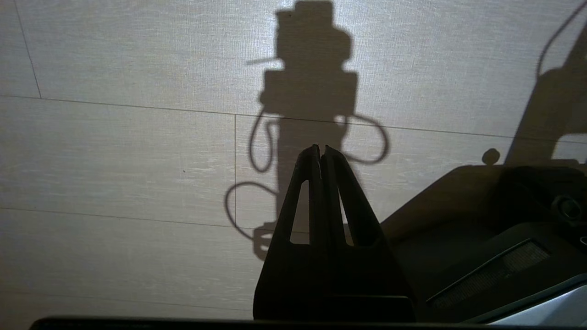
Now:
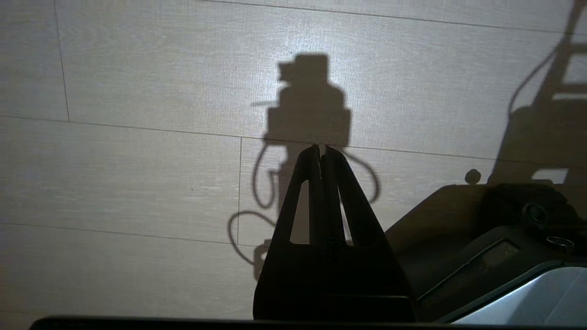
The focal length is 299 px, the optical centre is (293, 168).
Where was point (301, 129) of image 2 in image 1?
[302, 104]
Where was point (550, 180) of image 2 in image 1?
[575, 160]
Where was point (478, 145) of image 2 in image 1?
[499, 123]
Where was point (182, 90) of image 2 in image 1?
[165, 61]
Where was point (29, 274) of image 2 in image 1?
[22, 257]
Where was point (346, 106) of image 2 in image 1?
[353, 78]
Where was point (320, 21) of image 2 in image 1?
out of view
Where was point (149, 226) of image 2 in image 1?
[141, 210]
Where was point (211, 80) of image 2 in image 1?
[198, 49]
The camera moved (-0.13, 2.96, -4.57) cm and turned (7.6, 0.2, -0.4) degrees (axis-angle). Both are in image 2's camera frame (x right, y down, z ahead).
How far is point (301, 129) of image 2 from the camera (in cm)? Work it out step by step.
In image 1: (302, 104)
Lens distortion: small
Corrected for the turn = (302, 104) rotated by (-7.6, -0.2, 0.4) degrees = (301, 145)
Parallax in y = 145 − 129 = 16 px
Pixels from centre = 145 − 168 = -23 px
Depth = (focal length × move down − pixels from centre × move ahead) / parallax = (299 × 2.96 − (-23) × (-4.57)) / 16 = (885.04 − 105.11) / 16 = 779.93 / 16 = 48.7 cm
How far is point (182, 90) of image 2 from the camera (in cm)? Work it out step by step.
In image 1: (165, 61)
Lens distortion: small
Corrected for the turn = (165, 61) rotated by (-7.6, -0.2, 0.4) degrees = (169, 103)
Parallax in x = 169 − 182 = -13 px
Pixels from centre = 169 − 293 = -124 px
Depth = (focal length × move right − pixels from centre × move ahead) / parallax = (299 × (-0.13) − (-124) × (-4.57)) / (-13) = (-38.87 − 566.68) / (-13) = -605.55 / (-13) = 46.6 cm
